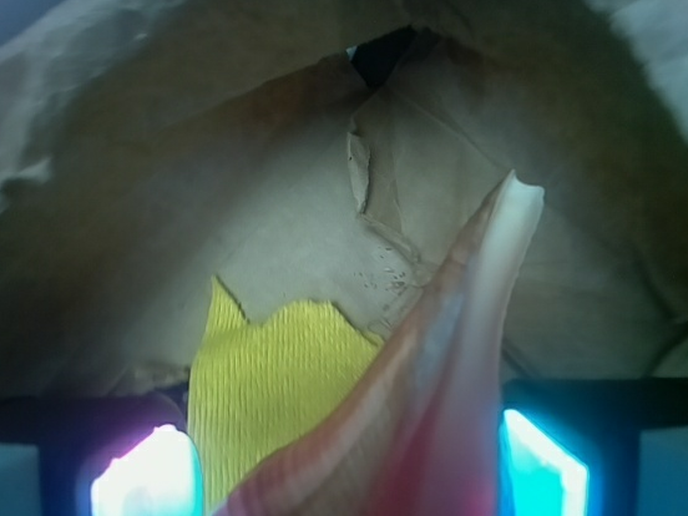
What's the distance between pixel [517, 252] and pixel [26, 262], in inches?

6.7 in or so.

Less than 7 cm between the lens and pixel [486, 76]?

nope

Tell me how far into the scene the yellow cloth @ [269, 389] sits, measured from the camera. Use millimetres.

144 mm from the camera.

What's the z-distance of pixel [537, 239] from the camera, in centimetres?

Close to 16.0 cm.

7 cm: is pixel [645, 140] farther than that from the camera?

yep

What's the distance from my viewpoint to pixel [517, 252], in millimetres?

That's 158 mm.

